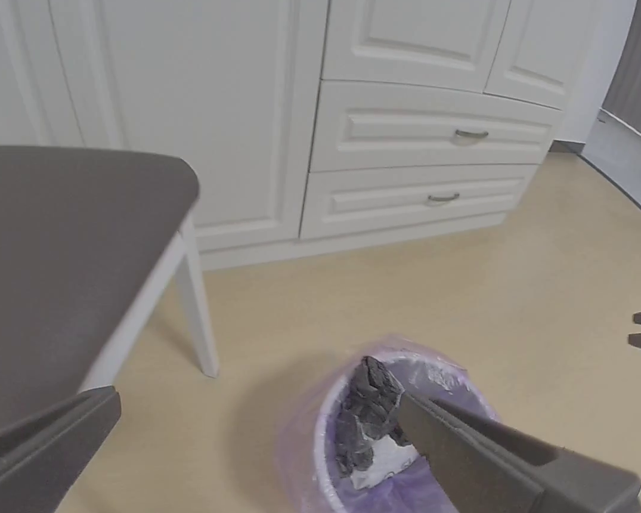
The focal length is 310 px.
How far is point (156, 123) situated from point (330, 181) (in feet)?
1.18

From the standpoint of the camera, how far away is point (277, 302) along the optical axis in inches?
27.60

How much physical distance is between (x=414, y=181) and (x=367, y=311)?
328mm

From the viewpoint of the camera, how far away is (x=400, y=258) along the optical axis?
868 millimetres

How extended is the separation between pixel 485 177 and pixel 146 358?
0.96m

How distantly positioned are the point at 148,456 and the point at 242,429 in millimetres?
170

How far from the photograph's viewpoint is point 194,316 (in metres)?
0.39

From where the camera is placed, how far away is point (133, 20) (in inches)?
11.72

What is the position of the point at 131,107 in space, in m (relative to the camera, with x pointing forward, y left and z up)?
(0.382, 0.281, 0.230)

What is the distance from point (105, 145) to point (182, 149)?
131 millimetres

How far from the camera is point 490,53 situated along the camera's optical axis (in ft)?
1.79

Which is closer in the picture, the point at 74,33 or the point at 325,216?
the point at 74,33

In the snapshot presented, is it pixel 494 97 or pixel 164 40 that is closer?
pixel 164 40

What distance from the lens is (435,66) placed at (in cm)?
52.8

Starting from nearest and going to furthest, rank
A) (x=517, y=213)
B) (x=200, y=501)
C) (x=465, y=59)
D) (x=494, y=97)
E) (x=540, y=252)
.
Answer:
1. (x=200, y=501)
2. (x=465, y=59)
3. (x=494, y=97)
4. (x=540, y=252)
5. (x=517, y=213)

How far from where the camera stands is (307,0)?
1.217 ft

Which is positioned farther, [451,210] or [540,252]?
[540,252]

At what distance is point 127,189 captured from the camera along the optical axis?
0.21 meters

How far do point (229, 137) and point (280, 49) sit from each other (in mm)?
167

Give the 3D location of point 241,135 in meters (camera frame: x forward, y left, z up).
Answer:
(0.492, 0.130, 0.208)

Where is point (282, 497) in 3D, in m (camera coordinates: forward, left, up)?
(0.429, 0.044, -0.393)

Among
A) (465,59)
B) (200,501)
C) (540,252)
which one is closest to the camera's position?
(200,501)

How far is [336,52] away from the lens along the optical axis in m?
0.45
